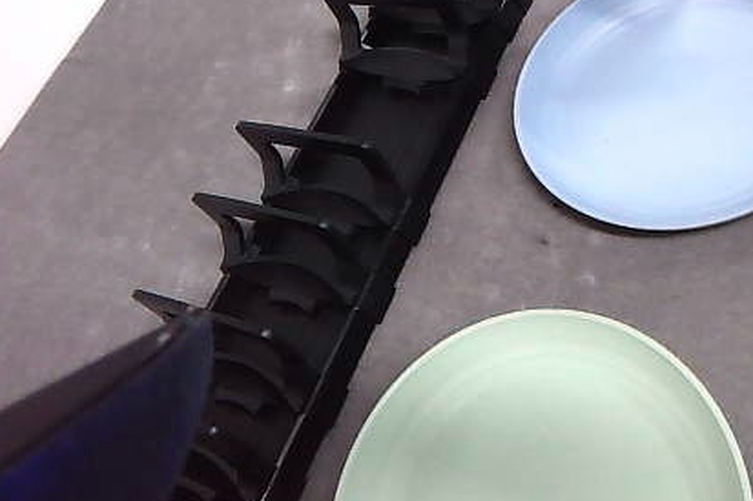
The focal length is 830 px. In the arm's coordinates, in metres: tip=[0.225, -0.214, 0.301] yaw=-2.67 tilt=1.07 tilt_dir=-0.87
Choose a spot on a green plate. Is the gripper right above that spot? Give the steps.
Green plate: at (542, 465)
Spot straight below the gripper: below the image
Gap right in the image ≈ -0.089 m
Gap up in the image ≈ 0.074 m
Image right, in the arm's axes = (cos(yaw), sin(yaw)) = (cos(-2.67), sin(-2.67)) = (-0.891, -0.454)
Image up, in the arm's axes = (-sin(yaw), cos(yaw)) = (0.454, -0.891)
Move = gap right × image right + gap up × image up = -0.089 × (-0.891, -0.454) + 0.074 × (0.454, -0.891) = (0.113, -0.026) m
New position = tip + move = (0.225, -0.214) + (0.113, -0.026) = (0.338, -0.240) m
Distance to move = √(0.113² + (-0.026)²) = 0.116 m
Lined up (within 0.02 m)? 0.116 ≥ 0.02, so no
